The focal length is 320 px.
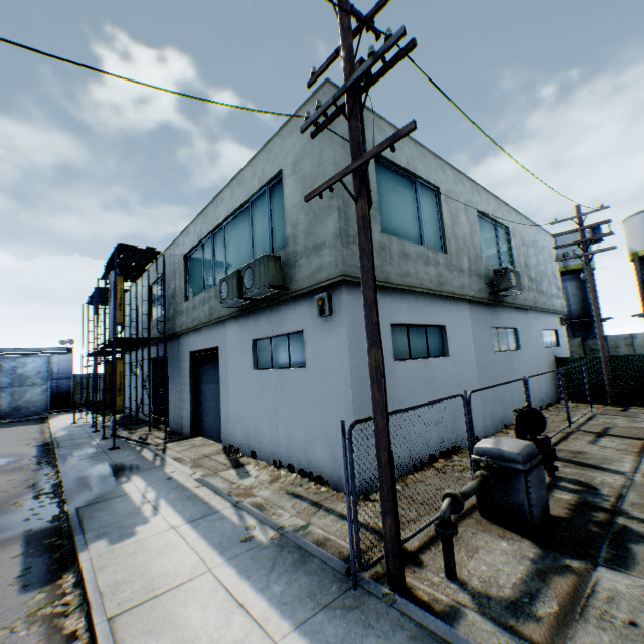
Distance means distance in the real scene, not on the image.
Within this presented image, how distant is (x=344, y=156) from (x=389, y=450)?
691cm

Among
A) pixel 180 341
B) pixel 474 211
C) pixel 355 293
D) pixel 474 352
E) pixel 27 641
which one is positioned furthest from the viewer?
pixel 180 341

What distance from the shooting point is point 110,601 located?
4.45 m

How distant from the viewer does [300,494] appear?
7594mm

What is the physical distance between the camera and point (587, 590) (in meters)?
4.04

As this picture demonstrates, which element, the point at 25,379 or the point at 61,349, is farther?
the point at 61,349

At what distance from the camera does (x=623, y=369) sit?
15.6 meters

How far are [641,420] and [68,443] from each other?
81.1 ft

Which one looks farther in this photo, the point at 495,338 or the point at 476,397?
the point at 495,338

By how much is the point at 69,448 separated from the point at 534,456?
17.7m

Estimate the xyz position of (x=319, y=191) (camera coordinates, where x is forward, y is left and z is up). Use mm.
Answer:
(5641, 44, 2283)

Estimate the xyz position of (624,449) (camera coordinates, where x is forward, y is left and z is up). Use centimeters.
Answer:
(914, -858, -361)

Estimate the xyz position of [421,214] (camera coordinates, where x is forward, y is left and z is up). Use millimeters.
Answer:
(10367, -3191, 3450)

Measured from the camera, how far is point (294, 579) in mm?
4637

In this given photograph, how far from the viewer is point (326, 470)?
25.9 ft

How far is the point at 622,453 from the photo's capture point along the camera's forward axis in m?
8.83

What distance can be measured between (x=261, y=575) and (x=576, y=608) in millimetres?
4032

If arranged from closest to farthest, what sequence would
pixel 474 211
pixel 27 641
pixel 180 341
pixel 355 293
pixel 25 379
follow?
pixel 27 641 < pixel 355 293 < pixel 474 211 < pixel 180 341 < pixel 25 379

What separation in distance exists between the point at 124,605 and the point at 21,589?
233 cm

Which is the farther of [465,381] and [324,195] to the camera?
[465,381]

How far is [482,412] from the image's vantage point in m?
11.4

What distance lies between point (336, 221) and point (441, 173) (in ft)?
20.3

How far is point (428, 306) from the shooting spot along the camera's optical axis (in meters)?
9.95
